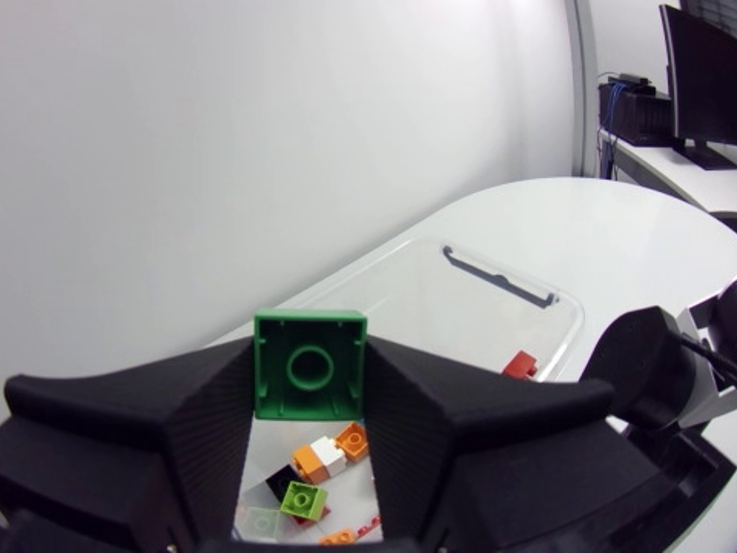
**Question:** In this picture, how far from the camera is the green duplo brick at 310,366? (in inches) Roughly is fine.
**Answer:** 4 inches

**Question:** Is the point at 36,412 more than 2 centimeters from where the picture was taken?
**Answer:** yes

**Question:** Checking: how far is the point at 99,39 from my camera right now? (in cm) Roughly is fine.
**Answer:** 25 centimeters

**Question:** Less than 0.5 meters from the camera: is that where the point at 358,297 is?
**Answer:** yes

